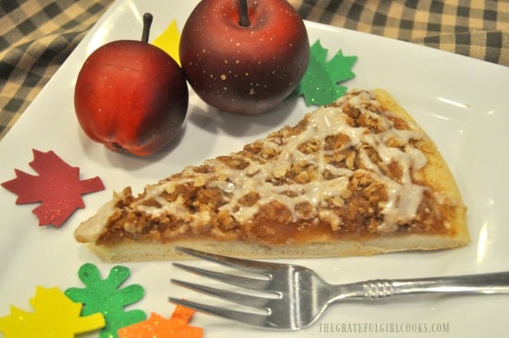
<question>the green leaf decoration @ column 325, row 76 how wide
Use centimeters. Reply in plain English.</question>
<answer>For the green leaf decoration @ column 325, row 76, the width is 2.9 cm.</answer>
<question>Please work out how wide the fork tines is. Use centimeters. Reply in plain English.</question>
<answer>Side to side, the width of the fork tines is about 2.2 cm.</answer>
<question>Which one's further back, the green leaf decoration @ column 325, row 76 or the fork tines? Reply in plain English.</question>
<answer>Depth comparison of the green leaf decoration @ column 325, row 76 and the fork tines: the farther is the green leaf decoration.</answer>
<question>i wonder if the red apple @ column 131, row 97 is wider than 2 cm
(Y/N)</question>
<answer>Y</answer>
